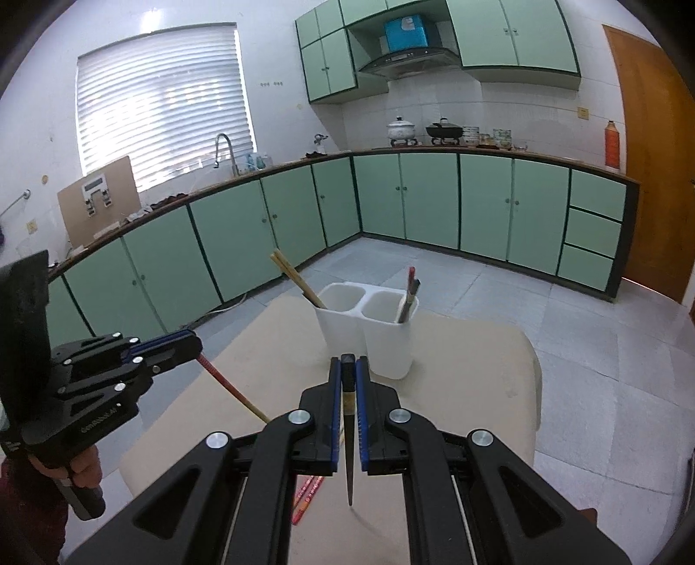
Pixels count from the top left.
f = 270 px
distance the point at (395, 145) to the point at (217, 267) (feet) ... 5.5
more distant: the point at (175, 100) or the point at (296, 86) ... point at (296, 86)
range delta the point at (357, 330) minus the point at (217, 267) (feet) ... -3.8
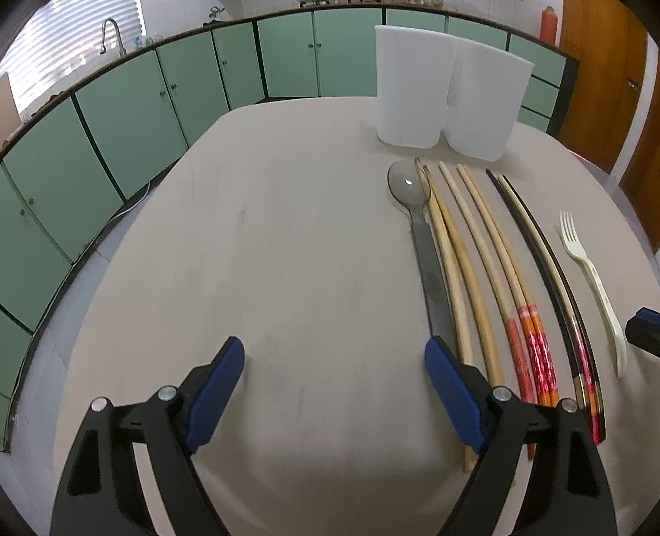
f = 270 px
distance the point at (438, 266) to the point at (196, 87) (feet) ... 5.6
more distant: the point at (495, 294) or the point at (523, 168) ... point at (523, 168)
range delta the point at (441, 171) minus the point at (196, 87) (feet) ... -3.1
